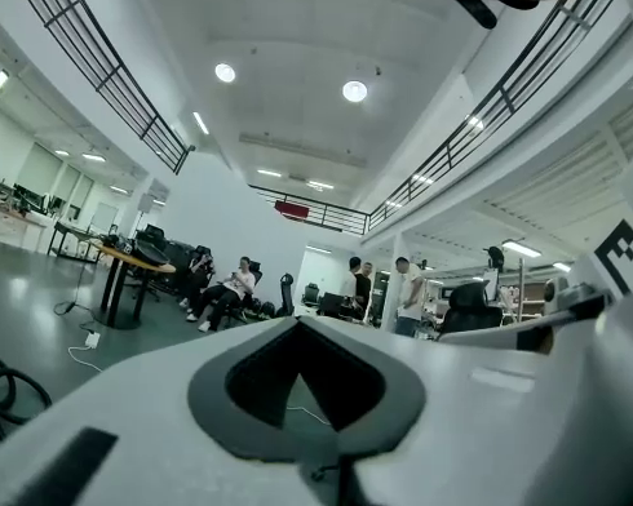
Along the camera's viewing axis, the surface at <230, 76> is 302cm out.
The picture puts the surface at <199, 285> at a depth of 295cm.
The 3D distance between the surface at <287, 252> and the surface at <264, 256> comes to 52cm.
